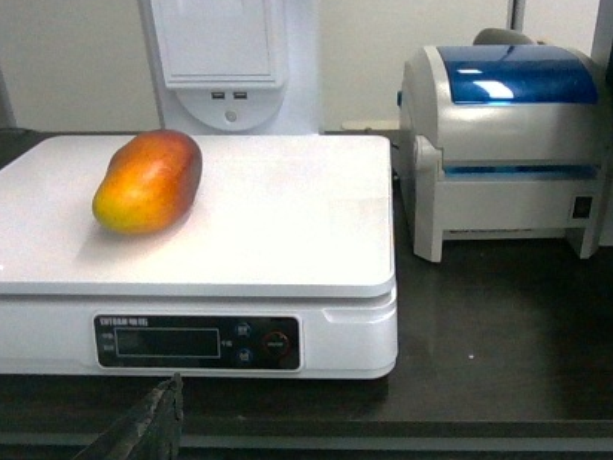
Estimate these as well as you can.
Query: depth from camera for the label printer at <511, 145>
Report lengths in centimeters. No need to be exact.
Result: 50
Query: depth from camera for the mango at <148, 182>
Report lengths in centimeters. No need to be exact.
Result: 42
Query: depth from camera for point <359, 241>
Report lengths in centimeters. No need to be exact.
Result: 42
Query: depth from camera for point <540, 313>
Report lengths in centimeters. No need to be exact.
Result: 48
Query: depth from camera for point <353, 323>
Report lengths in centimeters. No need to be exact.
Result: 38
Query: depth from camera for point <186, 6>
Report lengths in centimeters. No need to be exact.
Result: 61
